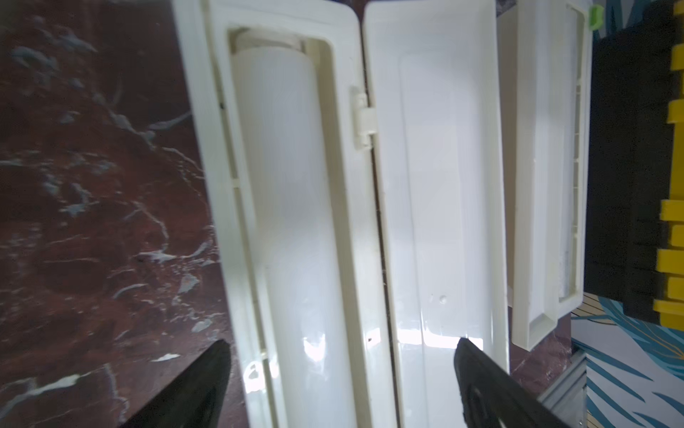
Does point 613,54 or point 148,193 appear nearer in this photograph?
point 148,193

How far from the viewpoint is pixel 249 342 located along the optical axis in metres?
0.11

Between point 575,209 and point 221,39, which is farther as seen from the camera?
point 575,209

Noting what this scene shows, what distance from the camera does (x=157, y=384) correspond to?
0.545 ft

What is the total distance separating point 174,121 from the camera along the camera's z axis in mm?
163

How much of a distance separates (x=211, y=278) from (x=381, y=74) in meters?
0.17

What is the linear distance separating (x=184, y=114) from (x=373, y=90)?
131 mm

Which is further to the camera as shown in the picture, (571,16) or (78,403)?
(571,16)

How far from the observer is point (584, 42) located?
0.28 meters

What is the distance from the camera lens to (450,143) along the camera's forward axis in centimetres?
15.1

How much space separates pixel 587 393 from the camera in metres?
0.53

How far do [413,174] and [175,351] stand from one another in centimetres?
19.9

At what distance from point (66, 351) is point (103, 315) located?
0.080 ft

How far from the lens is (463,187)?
0.519 ft

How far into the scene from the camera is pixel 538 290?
0.24 m

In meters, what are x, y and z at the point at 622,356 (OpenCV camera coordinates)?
(0.560, 0.266, 0.475)

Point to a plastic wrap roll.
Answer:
(288, 203)

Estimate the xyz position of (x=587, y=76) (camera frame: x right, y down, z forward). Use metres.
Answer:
(0.295, -0.154, 0.286)
